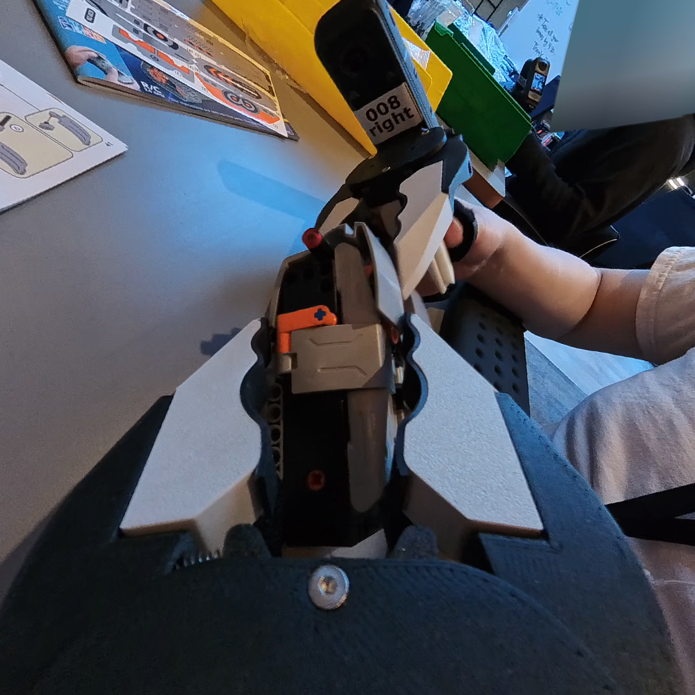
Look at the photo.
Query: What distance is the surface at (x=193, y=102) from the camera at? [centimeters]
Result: The surface at (x=193, y=102) sits about 26.8 centimeters away.
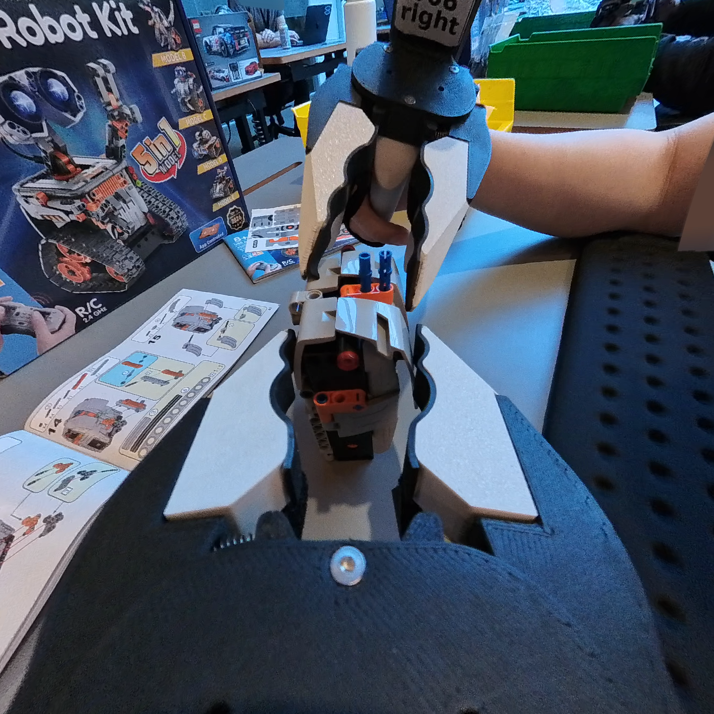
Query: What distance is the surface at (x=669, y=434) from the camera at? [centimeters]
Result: The surface at (x=669, y=434) sits about 17.0 centimeters away.
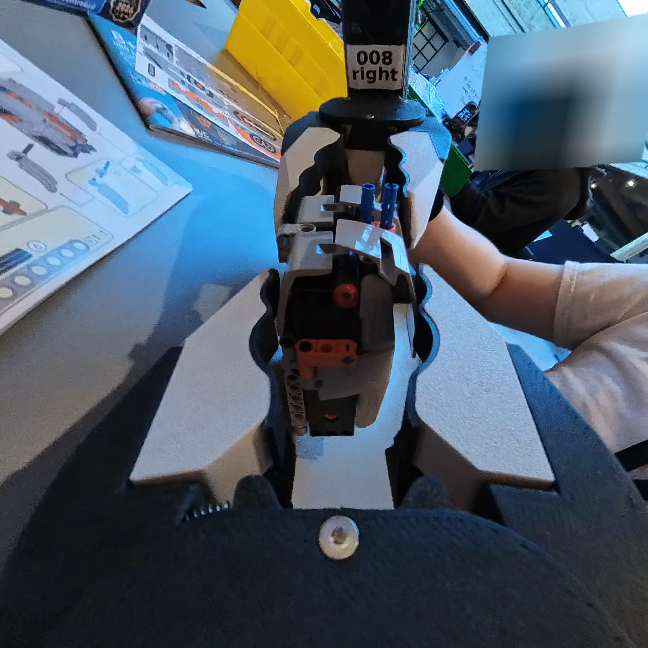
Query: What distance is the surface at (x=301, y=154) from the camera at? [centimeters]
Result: The surface at (x=301, y=154) sits about 18.3 centimeters away.
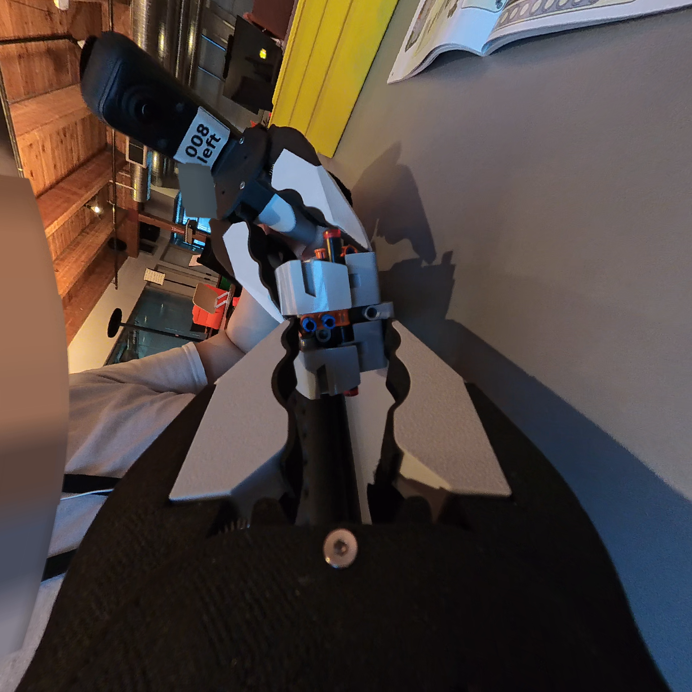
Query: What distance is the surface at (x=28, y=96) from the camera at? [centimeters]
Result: The surface at (x=28, y=96) sits about 347.1 centimeters away.
